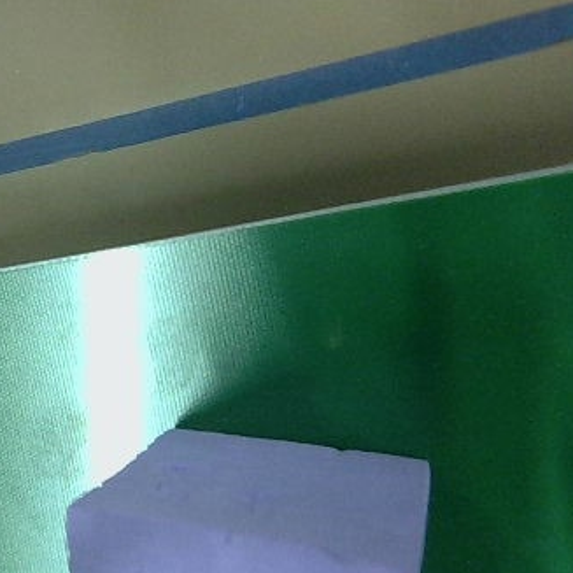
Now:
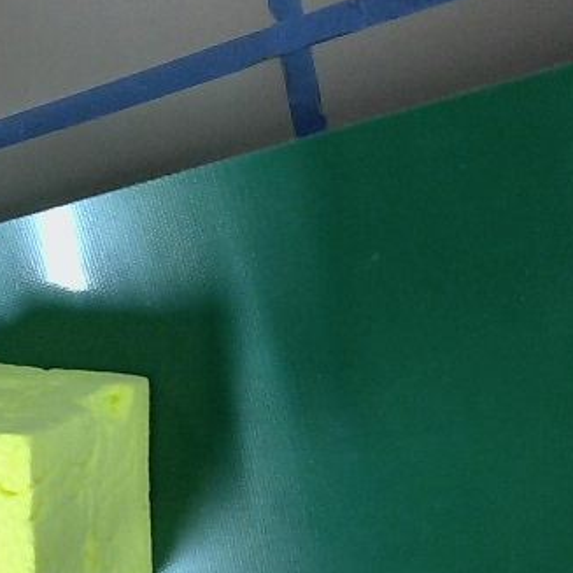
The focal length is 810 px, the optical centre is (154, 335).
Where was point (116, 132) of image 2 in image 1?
[365, 114]
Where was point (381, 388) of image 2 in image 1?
out of view
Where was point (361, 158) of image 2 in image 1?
out of view
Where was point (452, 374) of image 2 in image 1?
out of view
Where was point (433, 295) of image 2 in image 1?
out of view
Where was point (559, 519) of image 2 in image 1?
out of view
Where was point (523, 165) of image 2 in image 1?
out of view
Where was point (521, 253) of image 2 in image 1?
out of view
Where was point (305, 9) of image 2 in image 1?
out of view
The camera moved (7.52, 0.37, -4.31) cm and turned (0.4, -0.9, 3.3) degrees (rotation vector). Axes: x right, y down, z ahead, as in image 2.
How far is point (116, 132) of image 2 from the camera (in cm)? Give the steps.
In image 1: (365, 114)
Lens distortion: small
Corrected for the turn = (365, 114) rotated by (-0.4, 0.9, -3.3) degrees = (365, 107)
Shift in x = 365 - 116 = 249 px
Pixels from centre = 365 - 154 = 211 px
Depth = (focal length * move right - pixels from centre * move ahead) / shift = (810 * 7.52 - 211 * (-4.31)) / 249 = (6091.2 - (-909.41)) / 249 = 7000.61 / 249 = 28.1 cm
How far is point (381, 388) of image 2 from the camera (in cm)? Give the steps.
In image 1: out of view, so can't triangulate
Depth by eye: about 19.2 cm
